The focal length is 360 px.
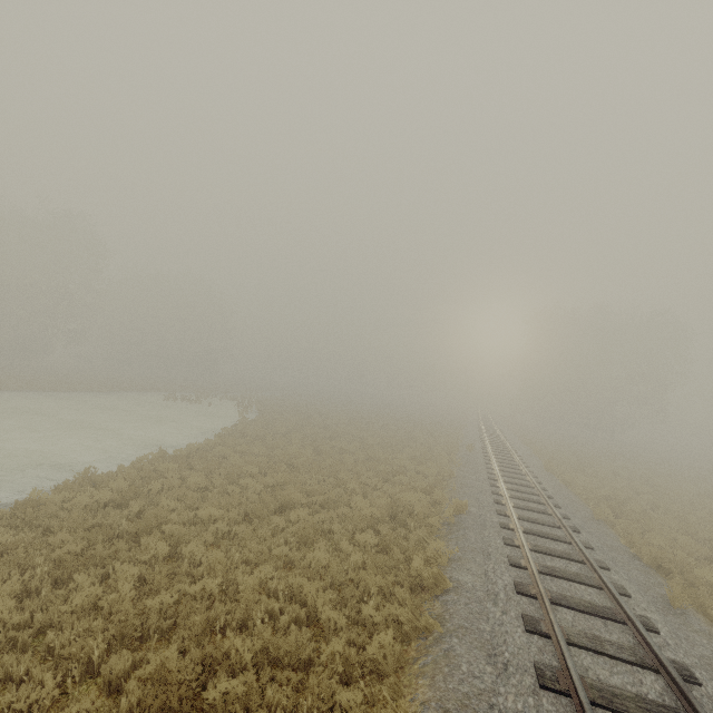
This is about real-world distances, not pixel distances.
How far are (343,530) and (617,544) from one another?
29.2 ft

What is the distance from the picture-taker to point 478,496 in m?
14.3

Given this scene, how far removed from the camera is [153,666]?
4809 millimetres

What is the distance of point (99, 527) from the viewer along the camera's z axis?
29.1 feet

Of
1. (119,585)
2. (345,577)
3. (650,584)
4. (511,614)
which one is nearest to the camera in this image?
(119,585)

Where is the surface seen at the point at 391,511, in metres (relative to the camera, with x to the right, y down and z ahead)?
(1.20, 5.30, 12.16)

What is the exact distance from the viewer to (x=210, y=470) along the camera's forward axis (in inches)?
532

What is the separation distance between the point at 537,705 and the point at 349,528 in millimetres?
6191

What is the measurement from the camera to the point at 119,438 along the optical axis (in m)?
19.4

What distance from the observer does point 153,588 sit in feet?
22.0

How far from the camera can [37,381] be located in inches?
1188

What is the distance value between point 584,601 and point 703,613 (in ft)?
12.7

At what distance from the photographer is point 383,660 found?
5.70m

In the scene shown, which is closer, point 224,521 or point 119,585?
point 119,585

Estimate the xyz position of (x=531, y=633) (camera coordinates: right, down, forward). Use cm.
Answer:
(306, 483, 622)

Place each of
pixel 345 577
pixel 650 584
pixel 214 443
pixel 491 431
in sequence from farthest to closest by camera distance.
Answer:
1. pixel 491 431
2. pixel 214 443
3. pixel 650 584
4. pixel 345 577

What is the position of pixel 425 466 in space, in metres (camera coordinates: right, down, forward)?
(3.41, 5.46, 17.75)

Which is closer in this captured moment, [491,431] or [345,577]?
[345,577]

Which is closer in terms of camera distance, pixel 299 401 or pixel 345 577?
pixel 345 577
